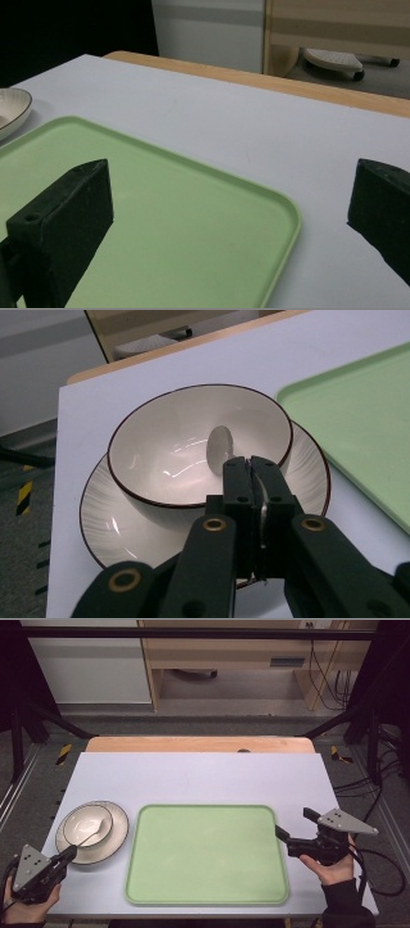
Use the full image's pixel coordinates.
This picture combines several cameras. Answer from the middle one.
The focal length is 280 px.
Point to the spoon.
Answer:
(222, 445)

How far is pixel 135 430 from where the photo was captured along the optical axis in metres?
0.197

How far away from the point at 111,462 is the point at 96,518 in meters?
0.055

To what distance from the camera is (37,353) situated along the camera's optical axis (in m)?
1.225

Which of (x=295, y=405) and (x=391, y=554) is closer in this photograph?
(x=391, y=554)

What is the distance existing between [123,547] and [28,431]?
148.2 centimetres

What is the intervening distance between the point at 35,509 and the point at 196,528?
4.204ft

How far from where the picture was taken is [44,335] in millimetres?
1199

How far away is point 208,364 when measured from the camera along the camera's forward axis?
0.403 metres

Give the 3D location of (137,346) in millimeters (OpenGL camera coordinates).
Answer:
(-439, 769, -1843)

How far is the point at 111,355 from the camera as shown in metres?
1.366

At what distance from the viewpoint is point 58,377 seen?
4.300 ft

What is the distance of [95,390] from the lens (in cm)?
40.3

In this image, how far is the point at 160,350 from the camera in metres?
0.522

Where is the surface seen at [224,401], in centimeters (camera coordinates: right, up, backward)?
(1.5, 4.7, -21.0)

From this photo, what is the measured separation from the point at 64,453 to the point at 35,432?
4.333ft
